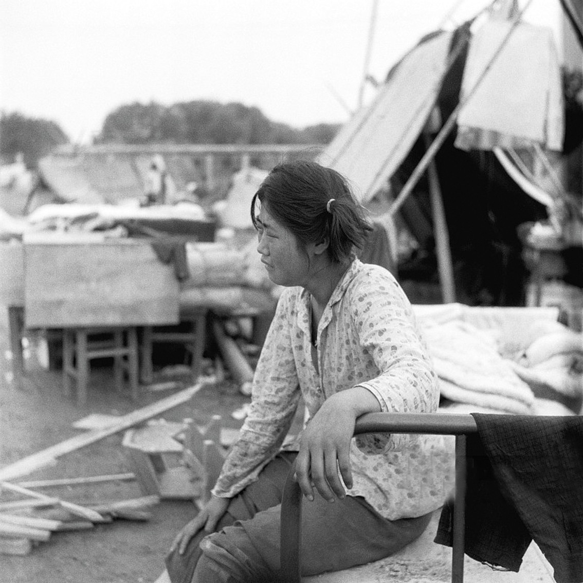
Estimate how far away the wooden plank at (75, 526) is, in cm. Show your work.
Edge pixels: (58, 527), (94, 525)
Actual span: about 17.1 cm
Span in the image = sqrt((94 - 58)^2 + (527 - 525)^2) = 36 px
Focal length: about 770 px
Depth = focal length * actual span / span in the image = 770 * 17.1 / 36 = 365.8 cm
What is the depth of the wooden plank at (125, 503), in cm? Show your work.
Edge pixels: (96, 511), (159, 499)
Actual span: about 32.3 cm
Span in the image = sqrt((159 - 96)^2 + (511 - 499)^2) = 64 px
Depth = focal length * actual span / span in the image = 770 * 32.3 / 64 = 388.6 cm
